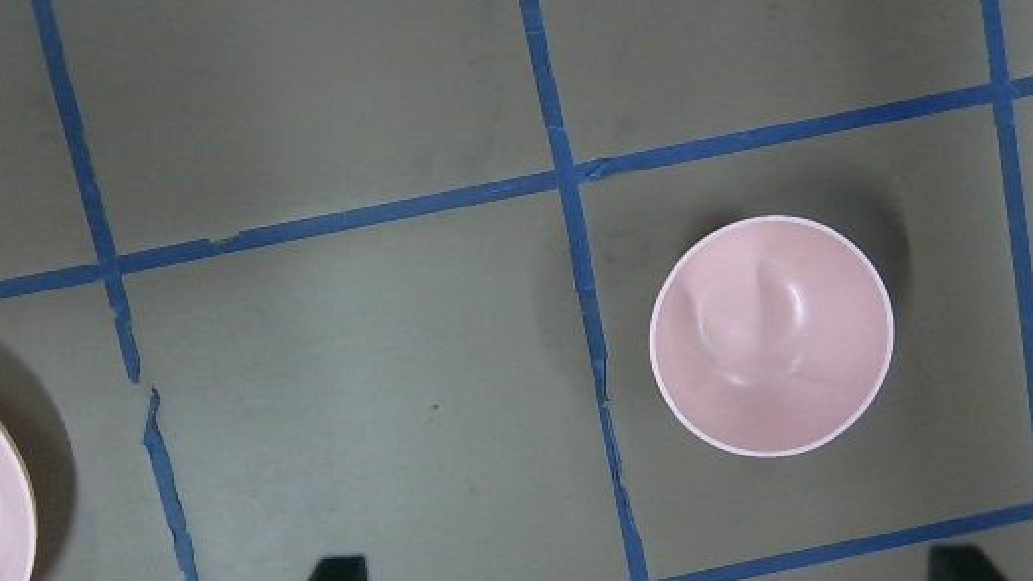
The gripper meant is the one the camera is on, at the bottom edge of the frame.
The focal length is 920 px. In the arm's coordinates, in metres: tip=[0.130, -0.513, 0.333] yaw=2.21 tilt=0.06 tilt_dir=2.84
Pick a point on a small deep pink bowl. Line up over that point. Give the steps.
Small deep pink bowl: at (771, 323)
Spot straight below the gripper: (575, 306)
Offset right in the image ≈ 0.105 m
Offset up in the image ≈ -0.011 m
Image right, in the arm's axes = (cos(yaw), sin(yaw)) = (cos(2.21), sin(2.21)) = (-0.597, 0.803)
Image up, in the arm's axes = (-sin(yaw), cos(yaw)) = (-0.803, -0.597)
Move = offset right × image right + offset up × image up = 0.105 × (-0.597, 0.803) + (-0.011) × (-0.803, -0.597) = (-0.054, 0.091) m
Target = tip + move = (0.130, -0.513) + (-0.054, 0.091) = (0.076, -0.422) m
Length of the move = √((-0.054)² + 0.091²) = 0.106 m
Already lined up (within 0.02 m)? 0.106 ≥ 0.02, so no
